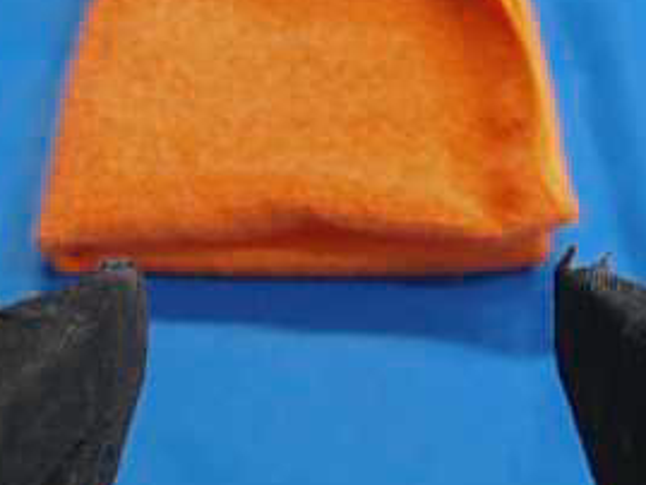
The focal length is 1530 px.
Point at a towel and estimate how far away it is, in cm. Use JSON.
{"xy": [286, 109], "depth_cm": 46.1}
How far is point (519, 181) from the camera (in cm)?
42.3
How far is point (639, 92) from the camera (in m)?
0.484
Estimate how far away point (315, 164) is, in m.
0.437
